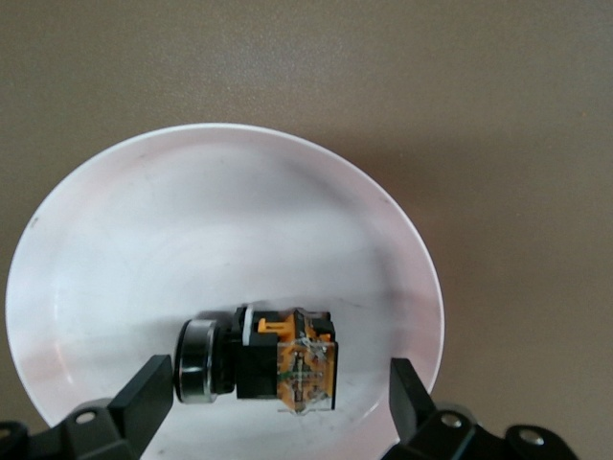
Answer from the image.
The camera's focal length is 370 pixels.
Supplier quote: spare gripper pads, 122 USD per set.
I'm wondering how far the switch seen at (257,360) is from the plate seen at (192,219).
6.6 centimetres
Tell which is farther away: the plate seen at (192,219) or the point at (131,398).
the plate seen at (192,219)
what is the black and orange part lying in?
In the white dish
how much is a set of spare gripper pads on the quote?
A set of spare gripper pads costs 122 USD.
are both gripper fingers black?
Yes, both black
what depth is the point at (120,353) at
17.8 centimetres
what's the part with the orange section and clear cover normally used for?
Switching an electrical circuit
